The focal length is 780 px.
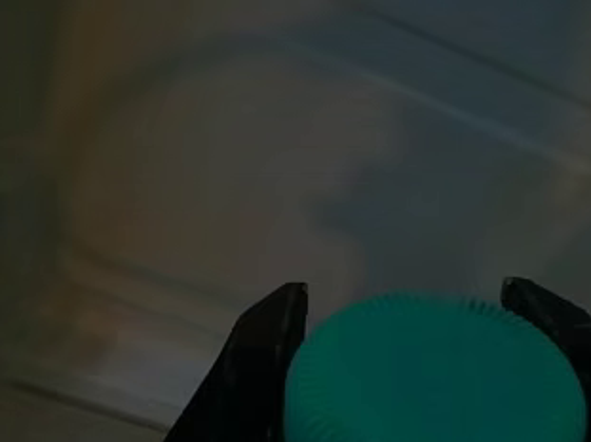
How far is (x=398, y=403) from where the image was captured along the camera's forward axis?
68mm

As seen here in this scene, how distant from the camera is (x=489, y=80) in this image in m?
0.25

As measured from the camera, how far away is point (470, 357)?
0.07 metres

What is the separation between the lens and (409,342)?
0.244ft

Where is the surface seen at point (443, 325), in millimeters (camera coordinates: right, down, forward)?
(15, 10, 76)

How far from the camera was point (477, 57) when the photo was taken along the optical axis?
24.7 cm

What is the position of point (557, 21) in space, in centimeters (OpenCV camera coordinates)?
(8.3, -6.3, 23.7)

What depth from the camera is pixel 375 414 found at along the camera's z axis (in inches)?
2.64

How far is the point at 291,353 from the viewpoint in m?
0.08

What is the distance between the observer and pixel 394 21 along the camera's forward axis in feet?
0.79

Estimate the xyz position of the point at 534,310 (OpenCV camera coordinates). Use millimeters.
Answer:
(28, 10, 87)

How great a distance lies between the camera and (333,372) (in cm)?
7.1
